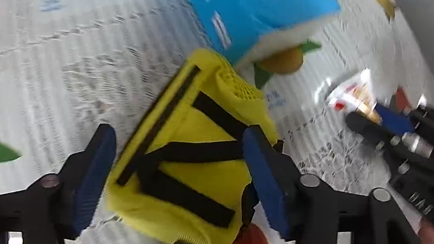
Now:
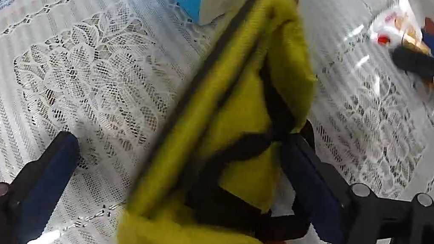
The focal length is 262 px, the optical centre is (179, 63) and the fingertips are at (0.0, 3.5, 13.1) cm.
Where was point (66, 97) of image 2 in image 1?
[115, 110]
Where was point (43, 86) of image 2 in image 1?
[94, 97]
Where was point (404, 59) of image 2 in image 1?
[355, 125]
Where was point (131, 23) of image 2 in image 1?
[175, 58]
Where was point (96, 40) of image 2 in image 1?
[145, 66]
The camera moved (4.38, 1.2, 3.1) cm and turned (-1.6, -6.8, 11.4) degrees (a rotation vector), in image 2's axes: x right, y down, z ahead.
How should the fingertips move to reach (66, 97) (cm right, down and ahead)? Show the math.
Same point in image 1: (115, 110)
Lens distortion: significant, but it mostly cancels in the depth
Corrected for the turn = (115, 110) rotated by (1.6, 6.8, -11.4) degrees = (157, 110)
Disparity in x = 157 - 66 = 91 px
Pixels from centre = 157 - 179 = -22 px
Depth = (focal length * move right - pixels from centre * move ahead) / disparity = (262 * 4.38 - (-22) * 3.1) / 91 = (1147.56 - (-68.2)) / 91 = 1215.76 / 91 = 13.4 cm
Right of the camera ≈ -6.2 cm
Down from the camera ≈ 1.9 cm
From the fingertips = (right, down, depth) - fingertips = (-6.2, 1.9, 13.4) - (0.0, 3.5, 13.1) = (-6.2, -1.6, 0.3) cm
Would closing now pinch that exact spot? no
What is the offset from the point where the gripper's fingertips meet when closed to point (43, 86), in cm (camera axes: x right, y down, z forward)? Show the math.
Same point in image 1: (94, 97)
Lens distortion: too large to triangulate
Estimated depth ≈ 12.7 cm
Right of the camera ≈ -7.3 cm
Down from the camera ≈ 1.3 cm
From the fingertips = (right, down, depth) - fingertips = (-7.3, 1.3, 12.7) - (0.0, 3.5, 13.1) = (-7.3, -2.2, -0.4) cm
Would closing now pinch that exact spot? no
